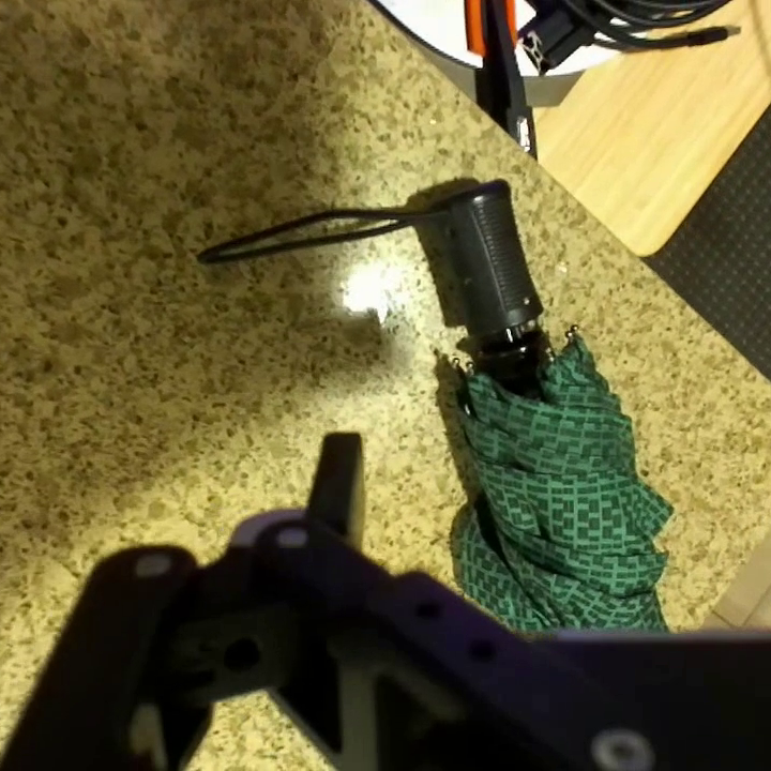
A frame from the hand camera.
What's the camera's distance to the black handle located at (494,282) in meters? 0.313
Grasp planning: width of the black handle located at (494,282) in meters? 0.030
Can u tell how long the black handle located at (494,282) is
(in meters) 0.057
